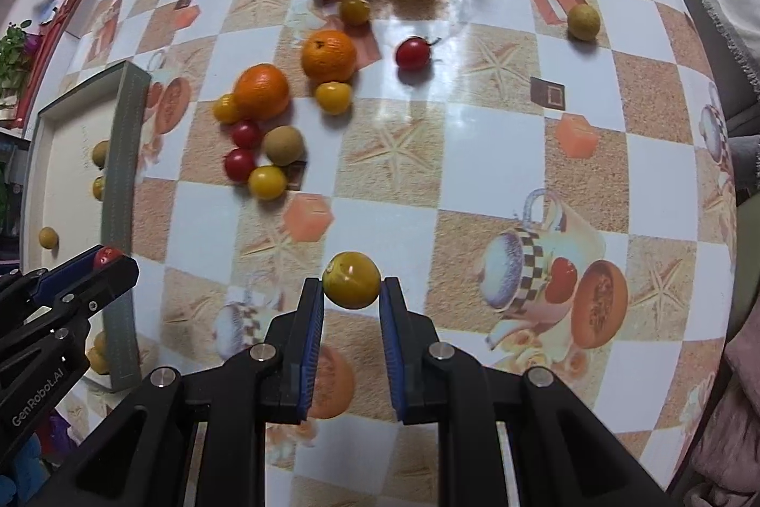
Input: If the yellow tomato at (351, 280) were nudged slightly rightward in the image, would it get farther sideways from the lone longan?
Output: no
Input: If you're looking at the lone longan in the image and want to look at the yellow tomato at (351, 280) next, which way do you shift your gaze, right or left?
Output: left
